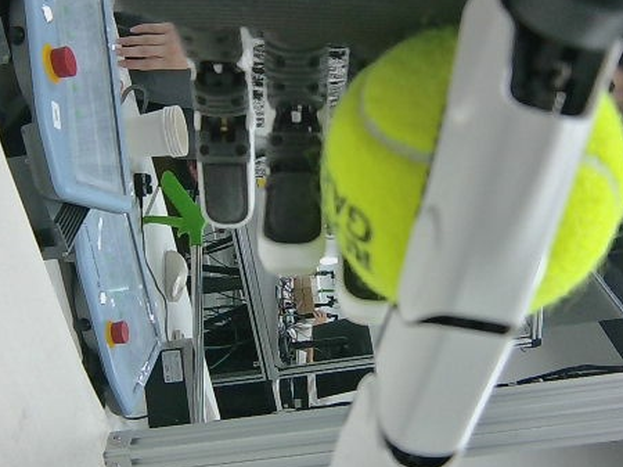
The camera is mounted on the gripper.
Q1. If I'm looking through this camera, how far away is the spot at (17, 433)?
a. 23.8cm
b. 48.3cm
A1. b

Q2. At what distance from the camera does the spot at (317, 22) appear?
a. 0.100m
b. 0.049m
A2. a

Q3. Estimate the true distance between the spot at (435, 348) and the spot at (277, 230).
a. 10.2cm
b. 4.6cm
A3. a

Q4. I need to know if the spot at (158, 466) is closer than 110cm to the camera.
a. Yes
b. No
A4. a

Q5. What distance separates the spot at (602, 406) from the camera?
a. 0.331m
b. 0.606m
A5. b

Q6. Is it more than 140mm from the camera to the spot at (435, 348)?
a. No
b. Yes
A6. a

